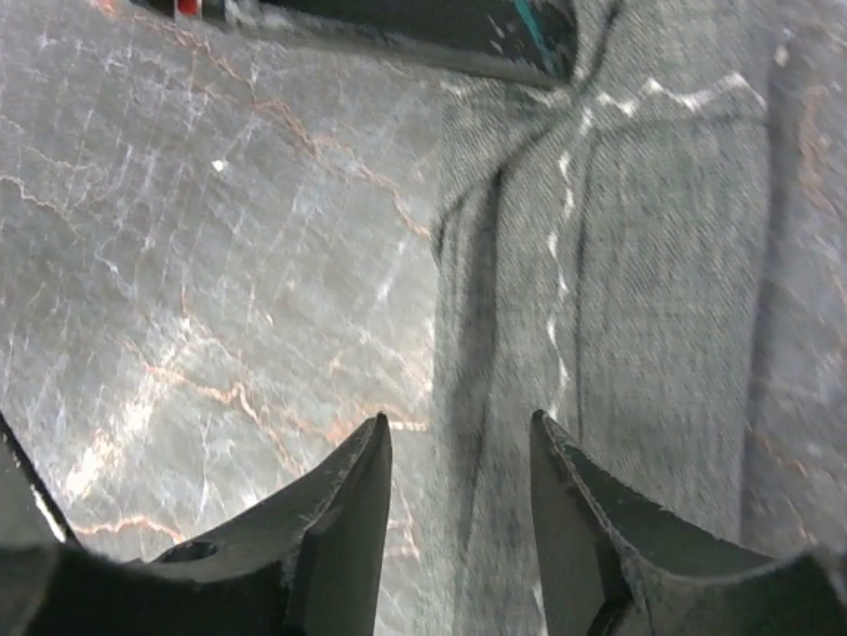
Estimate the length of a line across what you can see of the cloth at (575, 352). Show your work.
Physical span: about 8.2 cm
Edges: (438, 344), (749, 364)
Span in the image = sqrt((749 - 438)^2 + (364 - 344)^2) = 312 px
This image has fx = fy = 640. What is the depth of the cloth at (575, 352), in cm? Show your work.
Distance = focal length * physical span / span in the image = 640 * 8.2 / 312 = 16.8 cm
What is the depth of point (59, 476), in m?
0.269
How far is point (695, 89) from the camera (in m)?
0.151
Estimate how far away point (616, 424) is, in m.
0.167
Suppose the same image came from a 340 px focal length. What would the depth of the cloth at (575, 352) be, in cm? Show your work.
Distance = focal length * physical span / span in the image = 340 * 8.2 / 312 = 8.9 cm
